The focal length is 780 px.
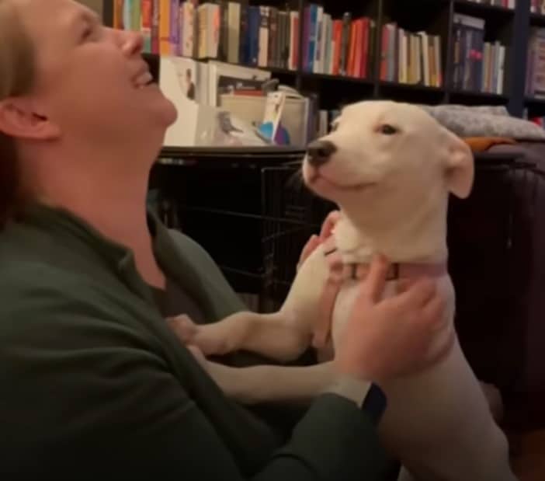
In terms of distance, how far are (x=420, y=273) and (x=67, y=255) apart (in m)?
0.57

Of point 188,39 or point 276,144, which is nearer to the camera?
point 276,144

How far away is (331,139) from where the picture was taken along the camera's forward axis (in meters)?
1.19

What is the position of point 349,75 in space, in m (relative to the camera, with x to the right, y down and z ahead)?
(0.35, -0.74, 3.54)

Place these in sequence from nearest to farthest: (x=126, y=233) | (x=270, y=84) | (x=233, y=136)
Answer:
(x=126, y=233)
(x=233, y=136)
(x=270, y=84)

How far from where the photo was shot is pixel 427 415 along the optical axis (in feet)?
3.85

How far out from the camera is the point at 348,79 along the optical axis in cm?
354

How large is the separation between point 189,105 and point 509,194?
1.01 meters

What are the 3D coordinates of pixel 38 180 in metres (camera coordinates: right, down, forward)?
(-0.28, -0.07, 0.93)

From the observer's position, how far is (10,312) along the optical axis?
71 cm

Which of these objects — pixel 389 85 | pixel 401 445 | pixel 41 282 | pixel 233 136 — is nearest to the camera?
pixel 41 282

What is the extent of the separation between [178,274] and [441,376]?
424 mm

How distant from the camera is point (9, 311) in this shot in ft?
2.32

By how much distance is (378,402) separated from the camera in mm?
882

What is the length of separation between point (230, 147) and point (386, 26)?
2049 mm

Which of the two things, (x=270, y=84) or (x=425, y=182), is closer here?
(x=425, y=182)

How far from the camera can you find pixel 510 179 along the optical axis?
1773mm

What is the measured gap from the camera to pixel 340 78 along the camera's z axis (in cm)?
350

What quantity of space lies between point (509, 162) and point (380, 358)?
884mm

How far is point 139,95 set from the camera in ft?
3.24

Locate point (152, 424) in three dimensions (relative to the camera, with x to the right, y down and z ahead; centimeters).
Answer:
(-11, 17, 72)

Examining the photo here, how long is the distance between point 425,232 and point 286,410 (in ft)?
1.15

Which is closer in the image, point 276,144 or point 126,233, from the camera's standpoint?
point 126,233
